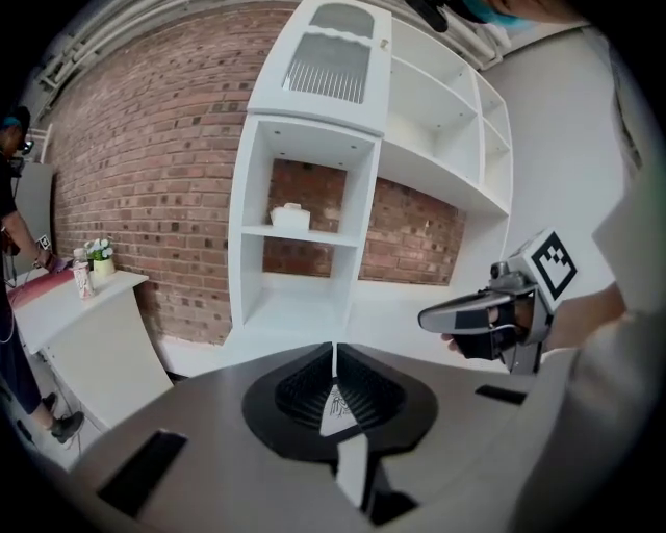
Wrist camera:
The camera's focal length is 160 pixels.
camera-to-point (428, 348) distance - 386 millimeters
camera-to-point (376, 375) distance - 65 millimeters
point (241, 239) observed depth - 304 millimeters
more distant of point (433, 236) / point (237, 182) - Point (433, 236)
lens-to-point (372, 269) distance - 746 millimeters
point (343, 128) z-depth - 276 millimeters
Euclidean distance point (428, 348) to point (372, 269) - 433 millimeters
